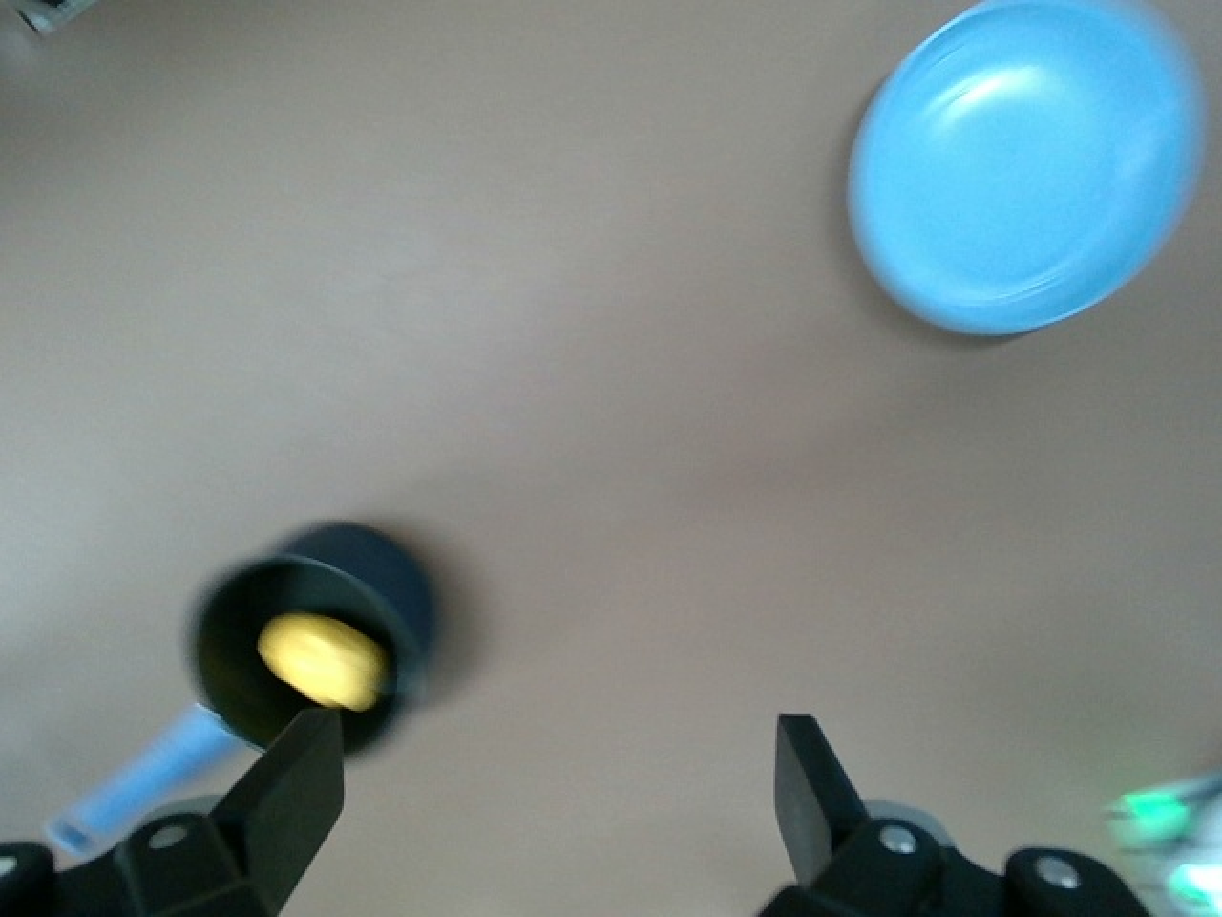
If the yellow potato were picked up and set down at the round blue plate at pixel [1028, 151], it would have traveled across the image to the right.
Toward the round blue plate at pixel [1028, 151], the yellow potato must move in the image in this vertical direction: up.
